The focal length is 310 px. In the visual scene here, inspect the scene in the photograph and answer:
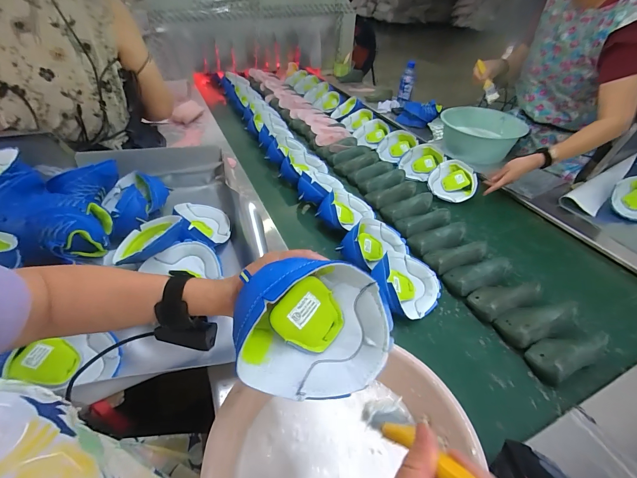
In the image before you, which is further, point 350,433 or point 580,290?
point 580,290

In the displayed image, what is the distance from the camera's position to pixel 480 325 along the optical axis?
0.684m

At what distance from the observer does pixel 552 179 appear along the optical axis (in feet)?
3.721

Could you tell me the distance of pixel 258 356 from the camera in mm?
313

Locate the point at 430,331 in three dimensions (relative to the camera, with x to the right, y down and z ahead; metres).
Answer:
(0.235, 0.193, 0.652)

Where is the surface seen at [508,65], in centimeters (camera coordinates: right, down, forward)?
(67.8, -61.8, 111.0)

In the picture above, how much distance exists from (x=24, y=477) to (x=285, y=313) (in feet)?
0.645

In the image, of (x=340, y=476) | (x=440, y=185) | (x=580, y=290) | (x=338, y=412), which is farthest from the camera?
(x=440, y=185)

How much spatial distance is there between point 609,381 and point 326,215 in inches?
26.76

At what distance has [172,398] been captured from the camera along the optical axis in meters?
0.522

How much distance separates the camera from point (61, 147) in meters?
0.805

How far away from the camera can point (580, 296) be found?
767mm

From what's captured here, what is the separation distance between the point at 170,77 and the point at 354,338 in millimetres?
1914

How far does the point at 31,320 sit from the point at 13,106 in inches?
32.11

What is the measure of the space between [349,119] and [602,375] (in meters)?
1.272

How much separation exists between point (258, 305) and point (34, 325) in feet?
0.823

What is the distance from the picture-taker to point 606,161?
3.718 feet

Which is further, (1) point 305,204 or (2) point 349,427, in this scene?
(1) point 305,204

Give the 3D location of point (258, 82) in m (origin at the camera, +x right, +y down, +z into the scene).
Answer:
(-0.375, -0.979, 1.949)

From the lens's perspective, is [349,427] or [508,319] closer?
[349,427]

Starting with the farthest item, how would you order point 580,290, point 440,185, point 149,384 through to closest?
1. point 440,185
2. point 580,290
3. point 149,384

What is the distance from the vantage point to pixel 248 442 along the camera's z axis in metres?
0.418

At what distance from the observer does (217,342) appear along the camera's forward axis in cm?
57.1
